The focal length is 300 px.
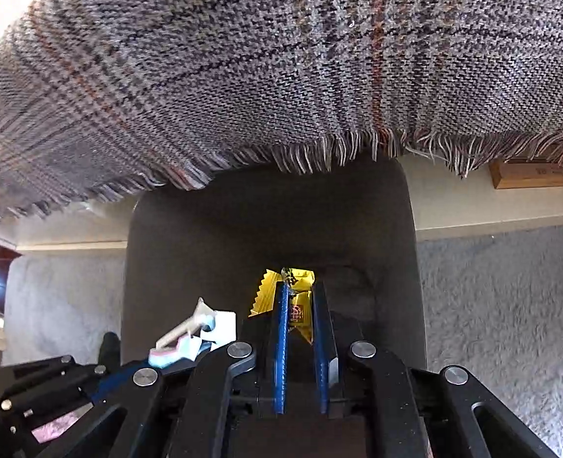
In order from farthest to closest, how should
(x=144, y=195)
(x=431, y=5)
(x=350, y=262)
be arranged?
(x=144, y=195), (x=350, y=262), (x=431, y=5)

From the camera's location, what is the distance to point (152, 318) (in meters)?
0.178

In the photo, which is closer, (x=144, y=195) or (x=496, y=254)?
(x=144, y=195)

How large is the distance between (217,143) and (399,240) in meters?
0.107

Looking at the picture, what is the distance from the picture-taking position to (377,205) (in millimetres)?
159

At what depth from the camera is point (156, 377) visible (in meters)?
0.068

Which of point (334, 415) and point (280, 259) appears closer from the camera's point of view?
point (334, 415)

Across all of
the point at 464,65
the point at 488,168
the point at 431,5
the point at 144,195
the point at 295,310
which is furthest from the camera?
the point at 488,168

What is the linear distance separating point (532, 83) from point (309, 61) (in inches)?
3.73

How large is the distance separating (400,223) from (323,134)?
62mm

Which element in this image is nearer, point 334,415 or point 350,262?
point 334,415

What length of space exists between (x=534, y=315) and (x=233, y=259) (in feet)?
1.241

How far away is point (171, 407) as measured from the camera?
65 mm

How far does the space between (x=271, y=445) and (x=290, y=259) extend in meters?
0.107

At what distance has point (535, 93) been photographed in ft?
0.281

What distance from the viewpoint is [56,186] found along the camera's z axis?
188 mm

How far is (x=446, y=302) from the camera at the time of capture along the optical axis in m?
0.321

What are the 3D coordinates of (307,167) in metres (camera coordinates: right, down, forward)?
(0.015, -0.035, 0.171)

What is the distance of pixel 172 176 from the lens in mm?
182

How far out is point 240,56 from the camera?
93 mm

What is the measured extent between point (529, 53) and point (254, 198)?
0.534ft

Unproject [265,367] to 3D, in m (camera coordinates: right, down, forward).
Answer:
(-0.005, 0.038, 0.076)

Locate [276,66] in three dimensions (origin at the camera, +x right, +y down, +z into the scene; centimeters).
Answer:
(-0.2, -5.8, 9.8)
